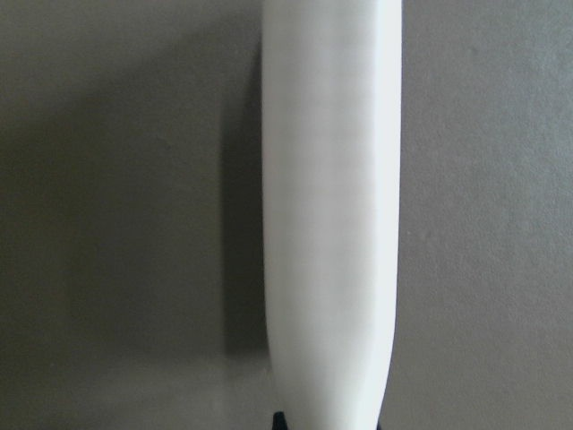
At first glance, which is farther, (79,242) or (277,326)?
(79,242)

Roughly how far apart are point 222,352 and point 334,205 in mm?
109

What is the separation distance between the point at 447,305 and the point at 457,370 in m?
0.03

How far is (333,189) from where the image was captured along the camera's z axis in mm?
105

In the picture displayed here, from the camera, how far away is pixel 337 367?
10.6cm

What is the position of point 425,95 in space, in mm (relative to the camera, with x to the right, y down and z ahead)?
(60, -51, 179)

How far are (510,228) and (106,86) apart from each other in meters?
0.19

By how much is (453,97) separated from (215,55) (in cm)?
10.4

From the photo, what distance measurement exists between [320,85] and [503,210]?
120 millimetres

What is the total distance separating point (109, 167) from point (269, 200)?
0.10 m

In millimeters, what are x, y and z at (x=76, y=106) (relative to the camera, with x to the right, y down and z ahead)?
(-91, -46, 178)

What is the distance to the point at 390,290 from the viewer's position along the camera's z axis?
4.50 inches

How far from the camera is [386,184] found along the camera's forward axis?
111 mm

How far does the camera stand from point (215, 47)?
0.18 meters

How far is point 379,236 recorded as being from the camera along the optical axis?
0.358 ft

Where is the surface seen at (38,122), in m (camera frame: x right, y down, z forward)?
(-0.107, -0.039, 0.178)

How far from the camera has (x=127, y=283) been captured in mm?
182

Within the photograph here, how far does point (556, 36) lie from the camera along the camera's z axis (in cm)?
17.8

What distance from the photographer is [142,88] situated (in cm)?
17.8

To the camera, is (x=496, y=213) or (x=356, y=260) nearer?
(x=356, y=260)
